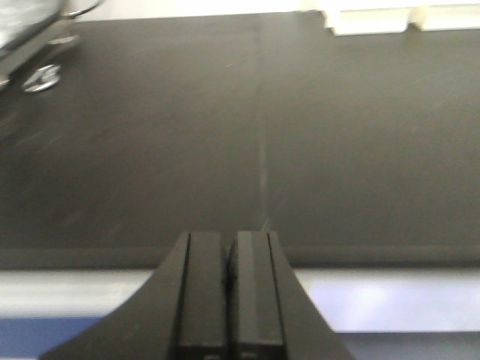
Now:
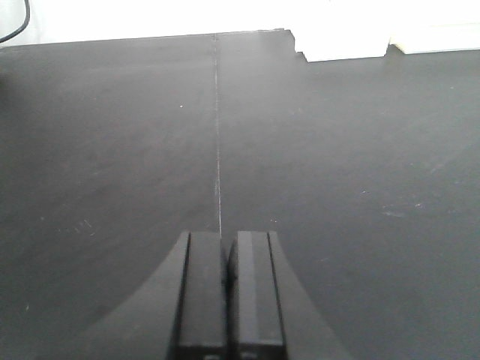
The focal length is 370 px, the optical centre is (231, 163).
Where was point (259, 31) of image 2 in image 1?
[295, 12]
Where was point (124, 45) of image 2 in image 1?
[177, 22]
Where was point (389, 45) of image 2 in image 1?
[408, 23]
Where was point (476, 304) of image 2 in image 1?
[442, 187]
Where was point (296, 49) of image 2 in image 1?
[326, 26]
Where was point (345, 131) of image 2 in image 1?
[362, 86]
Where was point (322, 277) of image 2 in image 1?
[334, 170]
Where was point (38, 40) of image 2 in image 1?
[105, 17]
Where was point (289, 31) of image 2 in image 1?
[320, 12]
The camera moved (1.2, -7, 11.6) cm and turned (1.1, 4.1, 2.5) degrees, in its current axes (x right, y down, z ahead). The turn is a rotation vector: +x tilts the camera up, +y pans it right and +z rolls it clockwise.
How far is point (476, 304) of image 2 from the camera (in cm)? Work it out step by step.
In image 1: (442, 187)
Lens distortion: small
Without the rotation = (442, 187) rotated by (-1.1, -4.1, -2.5) degrees = (409, 185)
Parallax in y = 185 - 304 = -119 px
Pixels from centre = 185 - 163 = 22 px
Depth = (focal length · move down - pixels from centre · move ahead) / parallax = (370 · (-7) - 22 · 11.6) / (-119) = (-2590 - 255.2) / (-119) = -2845.2 / (-119) = 23.9 cm
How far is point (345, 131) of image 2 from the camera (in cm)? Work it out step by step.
In image 1: (362, 86)
Lens distortion: small
Without the rotation = (362, 86) rotated by (-1.1, -4.1, -2.5) degrees = (329, 90)
Parallax in y = 90 - 131 = -41 px
Pixels from centre = 90 - 163 = -73 px
Depth = (focal length · move down - pixels from centre · move ahead) / parallax = (370 · (-7) - (-73) · 11.6) / (-41) = (-2590 - (-846.8)) / (-41) = -1743.2 / (-41) = 42.5 cm
